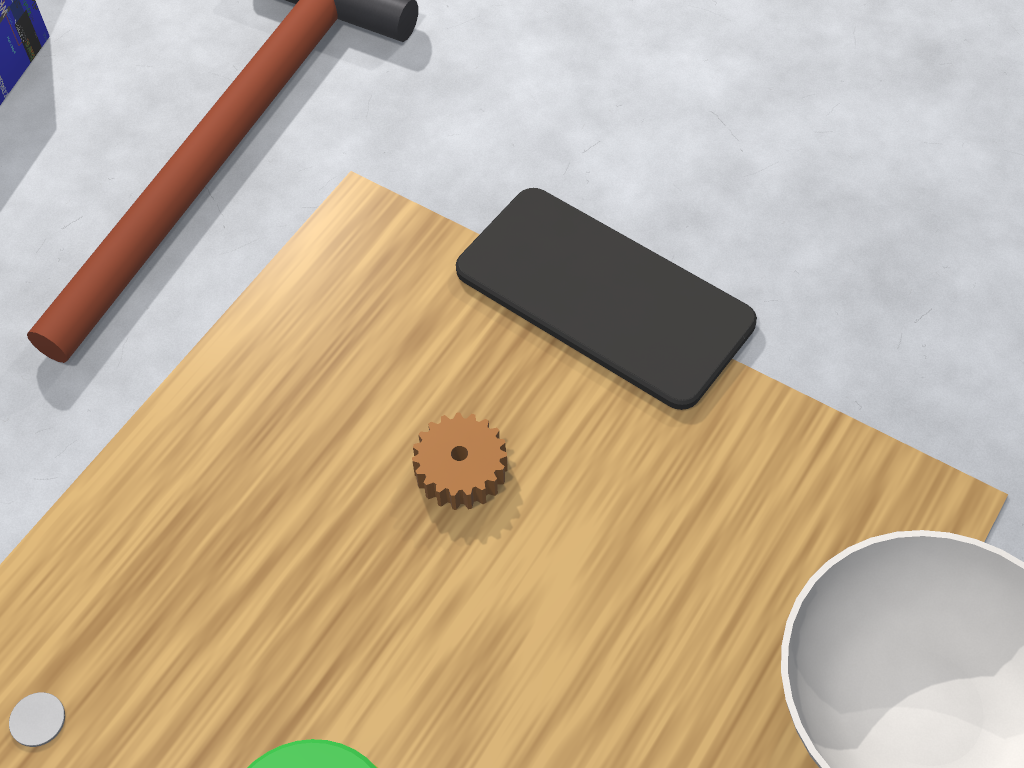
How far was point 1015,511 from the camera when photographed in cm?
69.9

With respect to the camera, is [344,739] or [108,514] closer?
[344,739]

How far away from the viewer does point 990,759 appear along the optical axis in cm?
62.8

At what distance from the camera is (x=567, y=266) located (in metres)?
0.772

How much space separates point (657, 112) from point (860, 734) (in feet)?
1.273

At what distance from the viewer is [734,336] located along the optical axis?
746 mm

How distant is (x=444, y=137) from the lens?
83.6 cm

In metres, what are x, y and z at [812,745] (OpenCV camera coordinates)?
(0.126, 0.152, 0.593)

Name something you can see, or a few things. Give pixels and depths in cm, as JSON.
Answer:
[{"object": "gear", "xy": [460, 461], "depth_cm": 70.1}]

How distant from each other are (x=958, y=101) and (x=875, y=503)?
0.282 m

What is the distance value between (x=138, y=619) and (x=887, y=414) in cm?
38.9

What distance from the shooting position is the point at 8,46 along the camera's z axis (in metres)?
0.848

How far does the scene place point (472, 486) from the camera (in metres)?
0.693

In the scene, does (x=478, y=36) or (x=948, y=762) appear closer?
(x=948, y=762)

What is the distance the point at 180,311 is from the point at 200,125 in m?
0.116

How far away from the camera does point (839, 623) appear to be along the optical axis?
25.70 inches

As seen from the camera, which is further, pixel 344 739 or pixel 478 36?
pixel 478 36

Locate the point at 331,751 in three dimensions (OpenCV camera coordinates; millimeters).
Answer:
(-67, 136, 523)
